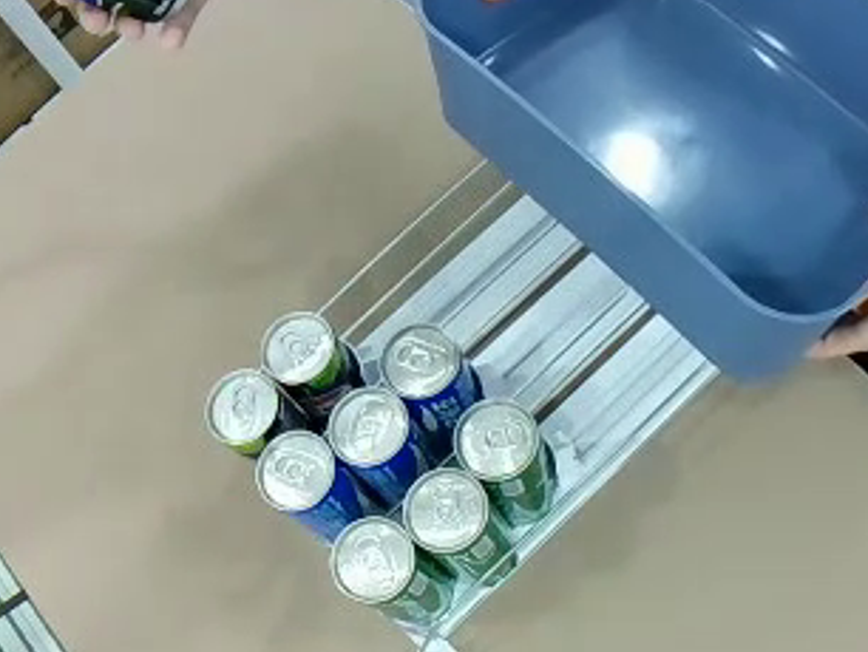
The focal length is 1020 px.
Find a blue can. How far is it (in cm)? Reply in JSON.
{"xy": [302, 480], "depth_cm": 61.7}
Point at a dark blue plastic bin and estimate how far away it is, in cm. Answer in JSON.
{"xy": [662, 69], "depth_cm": 59.4}
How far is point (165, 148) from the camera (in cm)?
87.7
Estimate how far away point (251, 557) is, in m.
0.757
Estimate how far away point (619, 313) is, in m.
0.774
